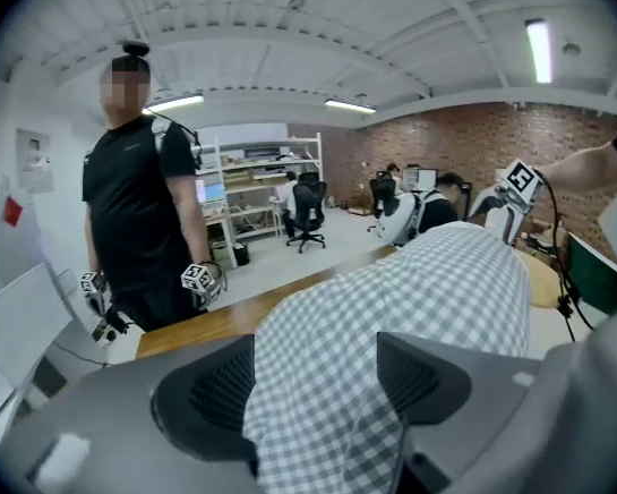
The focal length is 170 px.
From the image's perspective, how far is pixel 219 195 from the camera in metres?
2.034

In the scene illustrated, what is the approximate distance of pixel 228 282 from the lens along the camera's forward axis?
5.425ft

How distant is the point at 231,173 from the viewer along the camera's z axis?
243.9 cm

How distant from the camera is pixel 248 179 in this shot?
8.468ft

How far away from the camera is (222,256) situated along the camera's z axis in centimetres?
215.0

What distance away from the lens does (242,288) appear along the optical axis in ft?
5.151
